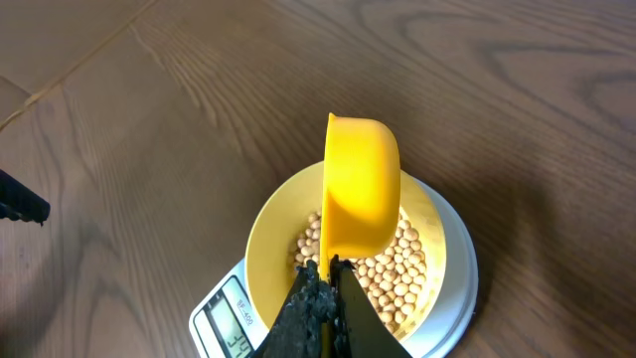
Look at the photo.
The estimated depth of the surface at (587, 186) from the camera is 22.4 cm.
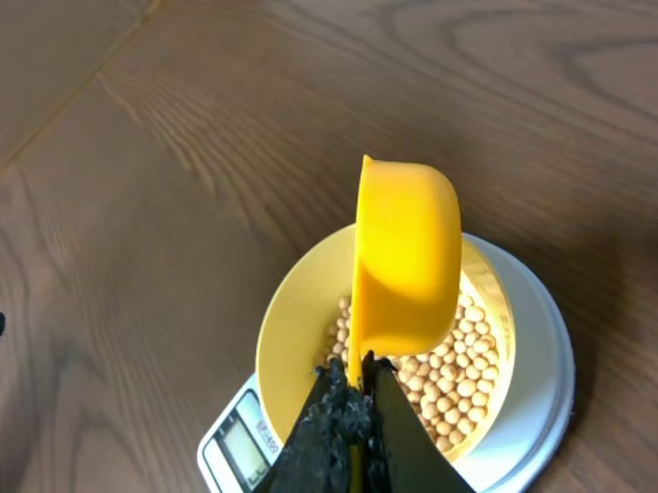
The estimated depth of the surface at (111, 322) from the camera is 42.2 cm.
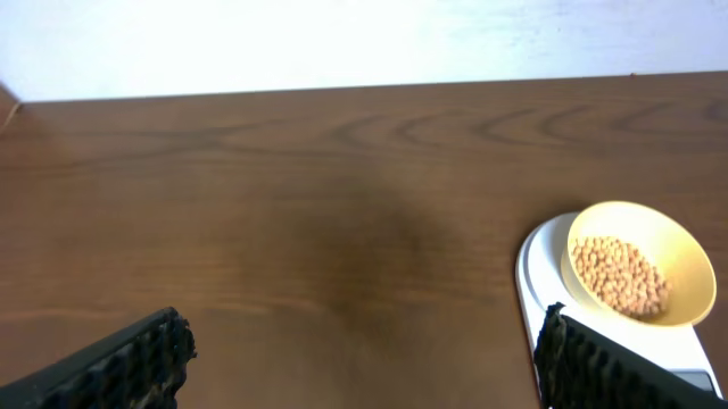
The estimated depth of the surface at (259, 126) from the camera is 54.1 cm.
